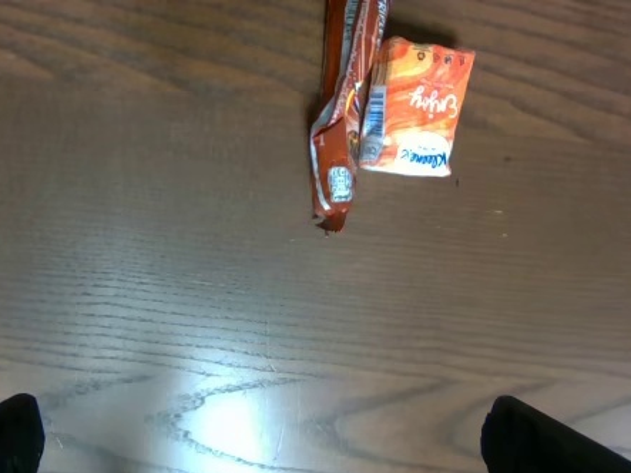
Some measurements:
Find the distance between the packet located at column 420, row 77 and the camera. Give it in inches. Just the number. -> 10.1
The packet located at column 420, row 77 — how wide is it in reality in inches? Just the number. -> 2.1
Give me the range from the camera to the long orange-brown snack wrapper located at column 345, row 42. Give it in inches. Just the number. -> 9.9
